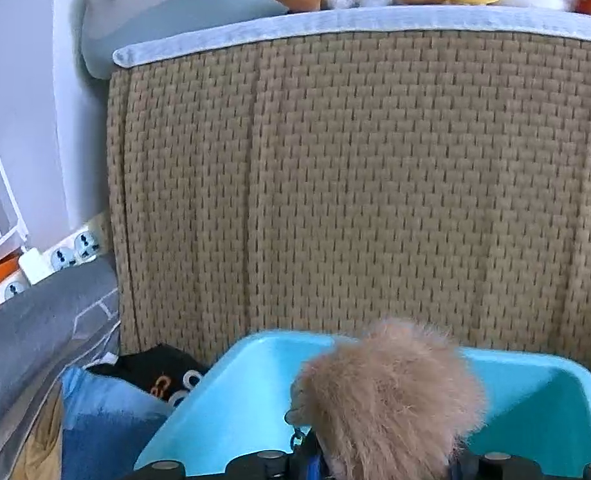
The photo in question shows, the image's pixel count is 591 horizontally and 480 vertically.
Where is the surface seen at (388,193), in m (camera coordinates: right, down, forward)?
(0.090, -0.047, 0.462)

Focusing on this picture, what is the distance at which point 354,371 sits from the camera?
0.348 feet

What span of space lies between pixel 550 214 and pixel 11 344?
539 mm

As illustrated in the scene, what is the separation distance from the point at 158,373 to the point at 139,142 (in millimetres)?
262

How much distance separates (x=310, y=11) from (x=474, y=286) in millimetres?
344

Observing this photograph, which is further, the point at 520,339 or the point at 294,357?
the point at 520,339

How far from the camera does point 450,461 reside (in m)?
0.09

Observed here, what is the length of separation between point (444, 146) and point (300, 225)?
0.16 metres

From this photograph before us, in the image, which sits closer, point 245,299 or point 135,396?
point 135,396

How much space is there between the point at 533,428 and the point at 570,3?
0.45 metres

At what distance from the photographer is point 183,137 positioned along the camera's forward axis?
517 mm

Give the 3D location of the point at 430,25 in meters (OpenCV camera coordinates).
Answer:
(0.118, -0.210, 0.415)

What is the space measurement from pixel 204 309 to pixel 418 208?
0.27 m

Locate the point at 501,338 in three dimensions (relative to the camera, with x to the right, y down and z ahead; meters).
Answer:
(0.206, 0.096, 0.442)

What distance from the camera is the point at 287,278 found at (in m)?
0.51

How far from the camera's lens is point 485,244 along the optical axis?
43.9cm

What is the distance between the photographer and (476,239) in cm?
44.1

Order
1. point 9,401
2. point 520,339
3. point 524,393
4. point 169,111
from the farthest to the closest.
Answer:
point 169,111 > point 520,339 > point 9,401 > point 524,393

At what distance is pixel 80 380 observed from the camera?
44.1 cm

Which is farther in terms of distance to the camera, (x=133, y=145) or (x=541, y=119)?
(x=133, y=145)

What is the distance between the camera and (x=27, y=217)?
0.64 m

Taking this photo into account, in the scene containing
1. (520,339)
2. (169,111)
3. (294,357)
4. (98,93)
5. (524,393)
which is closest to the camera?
(524,393)

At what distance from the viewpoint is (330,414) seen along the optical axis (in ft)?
0.33
